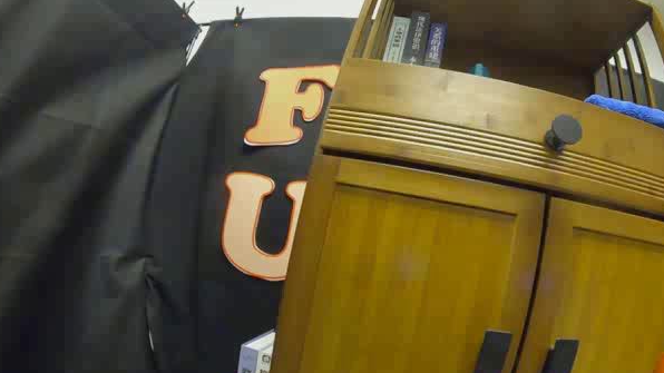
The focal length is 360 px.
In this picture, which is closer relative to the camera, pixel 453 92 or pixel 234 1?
pixel 453 92

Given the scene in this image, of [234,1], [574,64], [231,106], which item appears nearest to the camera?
[574,64]

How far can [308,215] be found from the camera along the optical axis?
392 mm

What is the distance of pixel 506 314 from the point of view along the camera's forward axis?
0.332 metres

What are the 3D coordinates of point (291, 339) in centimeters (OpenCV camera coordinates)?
(-4.9, 19.0, 35.9)

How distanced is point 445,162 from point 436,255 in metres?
0.119

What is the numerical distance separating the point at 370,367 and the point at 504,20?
2.806 feet

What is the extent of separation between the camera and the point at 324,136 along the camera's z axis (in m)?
0.416

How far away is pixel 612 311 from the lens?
31.2 cm

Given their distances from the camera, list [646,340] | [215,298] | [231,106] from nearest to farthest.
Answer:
[646,340] < [215,298] < [231,106]

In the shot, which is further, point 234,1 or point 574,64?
point 234,1

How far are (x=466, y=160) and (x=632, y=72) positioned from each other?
577mm

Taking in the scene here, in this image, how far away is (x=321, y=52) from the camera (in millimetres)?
1074

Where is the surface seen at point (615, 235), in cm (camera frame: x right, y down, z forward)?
(34.5, 5.8, 33.1)

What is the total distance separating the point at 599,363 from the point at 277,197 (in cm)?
86.4

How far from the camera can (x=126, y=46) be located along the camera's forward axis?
0.835 m

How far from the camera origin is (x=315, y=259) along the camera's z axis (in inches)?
14.87

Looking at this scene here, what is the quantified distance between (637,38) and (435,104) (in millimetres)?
652

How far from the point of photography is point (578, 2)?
1.768 ft

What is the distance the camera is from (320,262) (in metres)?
0.377

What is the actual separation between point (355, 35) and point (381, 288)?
0.398m

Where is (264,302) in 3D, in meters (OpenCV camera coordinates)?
(-0.197, 0.363, 0.940)

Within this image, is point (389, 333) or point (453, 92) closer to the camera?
point (389, 333)
